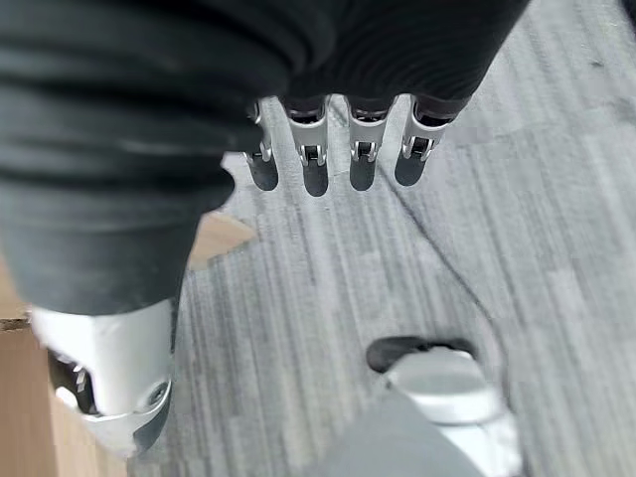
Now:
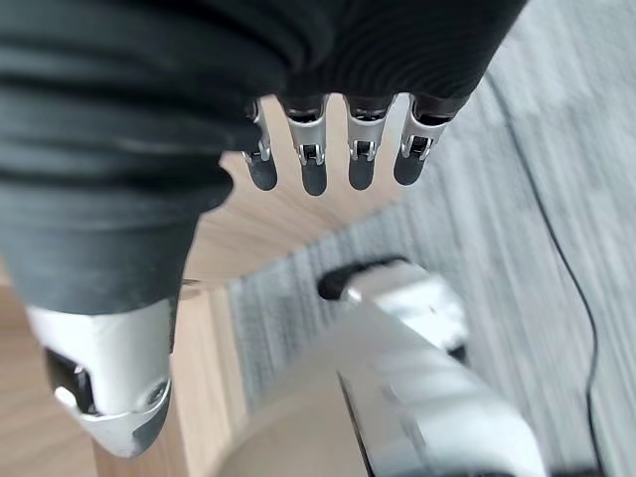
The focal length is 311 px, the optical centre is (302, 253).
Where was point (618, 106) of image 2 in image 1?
[450, 160]
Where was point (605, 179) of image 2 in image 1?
[433, 226]
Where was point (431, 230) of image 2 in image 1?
[291, 265]
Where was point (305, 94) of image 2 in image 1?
on the gripper
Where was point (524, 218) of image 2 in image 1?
[365, 258]
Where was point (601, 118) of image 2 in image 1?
[434, 171]
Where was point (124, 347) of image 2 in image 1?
on the gripper
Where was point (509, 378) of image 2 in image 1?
[346, 404]
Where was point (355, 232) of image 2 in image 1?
[228, 265]
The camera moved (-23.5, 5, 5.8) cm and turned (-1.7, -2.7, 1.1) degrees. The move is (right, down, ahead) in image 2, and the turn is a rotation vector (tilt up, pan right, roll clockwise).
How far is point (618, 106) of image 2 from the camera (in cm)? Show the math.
In image 1: (450, 160)
Lens distortion: too large to triangulate
Depth by eye ~ 52.4 cm
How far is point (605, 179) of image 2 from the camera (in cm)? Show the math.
In image 1: (433, 226)
Lens distortion: small
Without the rotation = (433, 226) rotated by (1.7, 2.7, -1.1) degrees = (450, 213)
Parallax in x = 450 - 605 = -155 px
Pixels from centre = 450 - 302 = 148 px
Depth = (focal length * move right - pixels from centre * move ahead) / parallax = (311 * (-23.5) - 148 * 5.8) / (-155) = (-7308.5 - 858.4) / (-155) = -8166.9 / (-155) = 52.7 cm
